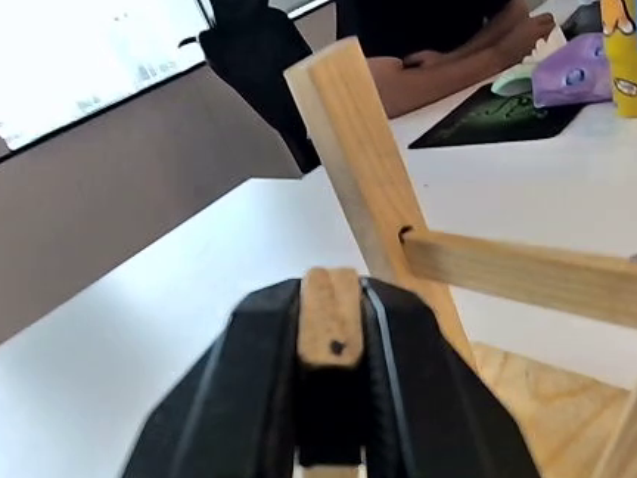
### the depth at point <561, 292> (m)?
0.167 metres.

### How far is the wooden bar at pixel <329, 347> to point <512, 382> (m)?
0.231 metres.

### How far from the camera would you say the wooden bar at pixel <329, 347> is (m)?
0.075 metres.

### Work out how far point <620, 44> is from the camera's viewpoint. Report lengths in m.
0.517 metres.

